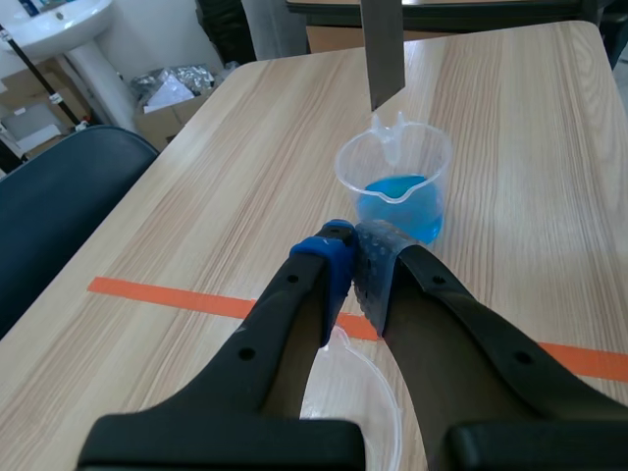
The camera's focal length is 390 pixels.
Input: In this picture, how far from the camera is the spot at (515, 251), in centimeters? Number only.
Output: 32.0
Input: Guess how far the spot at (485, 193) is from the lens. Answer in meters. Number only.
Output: 0.373
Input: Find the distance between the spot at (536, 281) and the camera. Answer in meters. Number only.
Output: 0.297
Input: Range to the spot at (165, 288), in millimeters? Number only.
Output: 394
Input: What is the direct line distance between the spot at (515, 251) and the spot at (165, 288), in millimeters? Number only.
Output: 332
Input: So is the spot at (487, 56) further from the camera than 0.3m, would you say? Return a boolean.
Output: True
